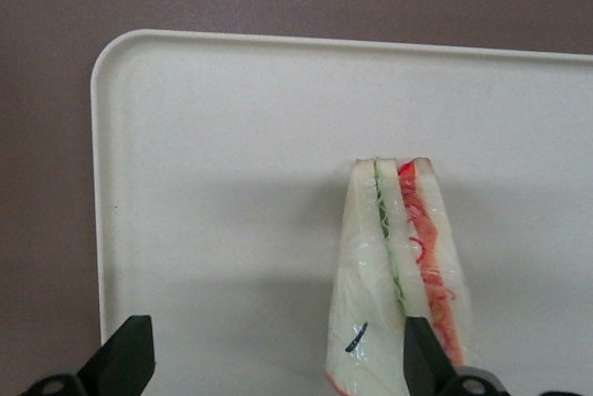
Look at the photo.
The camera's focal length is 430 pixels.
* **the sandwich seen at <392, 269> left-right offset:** right: 4.9 cm
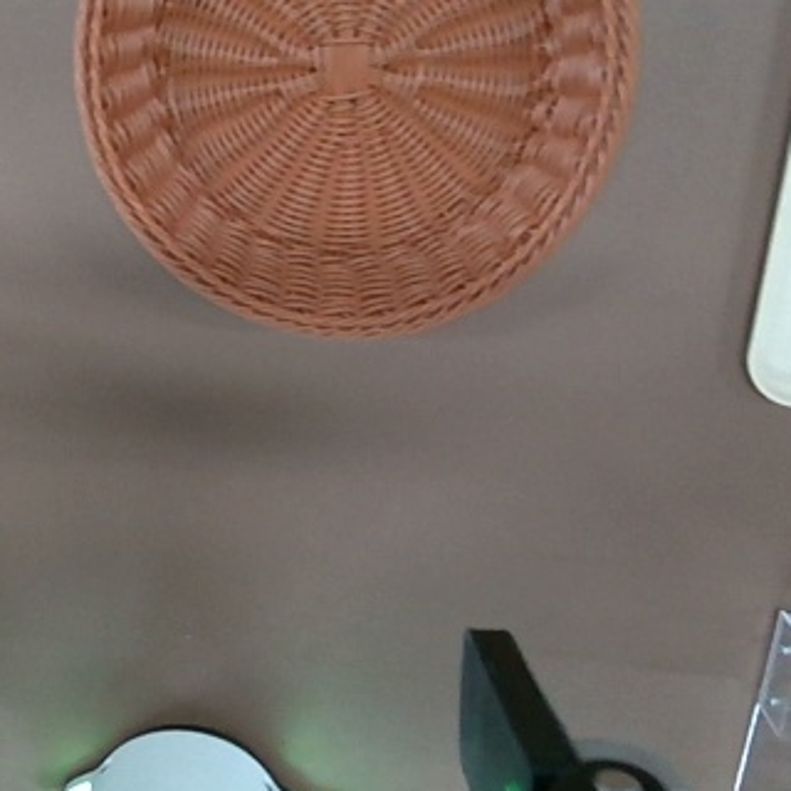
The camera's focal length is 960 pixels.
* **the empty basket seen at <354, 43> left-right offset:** right: 6.8 cm
